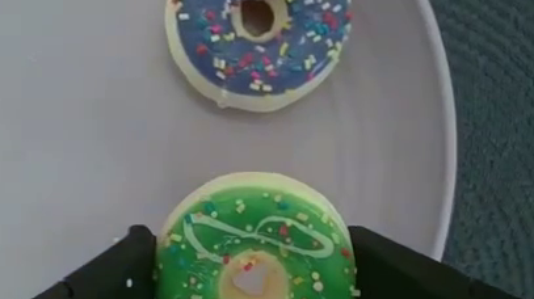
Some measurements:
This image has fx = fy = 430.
Input: The donut at (255, 273) — depth?
Output: ~3.4 inches
